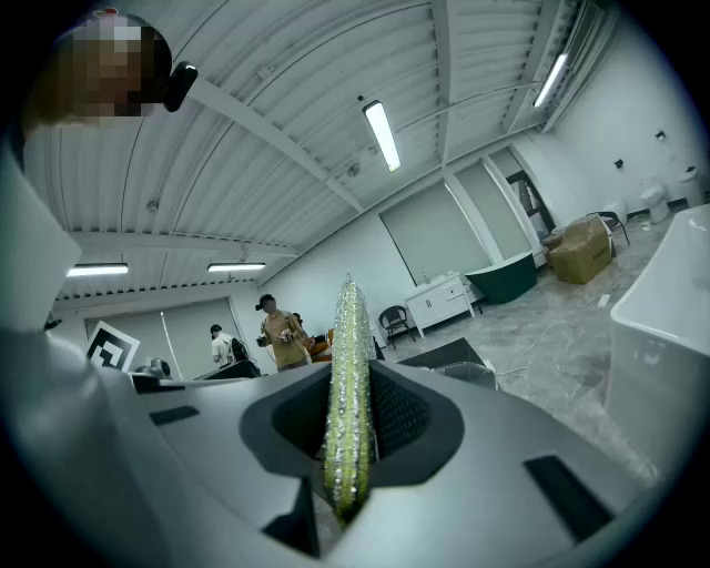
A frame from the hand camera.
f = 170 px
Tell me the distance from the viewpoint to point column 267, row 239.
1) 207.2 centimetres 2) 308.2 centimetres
2)
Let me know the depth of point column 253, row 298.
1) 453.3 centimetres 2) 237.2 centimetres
1)
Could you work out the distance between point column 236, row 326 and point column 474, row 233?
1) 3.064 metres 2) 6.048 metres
2)
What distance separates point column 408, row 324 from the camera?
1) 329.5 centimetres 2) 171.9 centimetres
1)
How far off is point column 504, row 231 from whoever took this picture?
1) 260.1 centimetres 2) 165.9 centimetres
1)
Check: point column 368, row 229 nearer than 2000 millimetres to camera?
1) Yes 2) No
2)
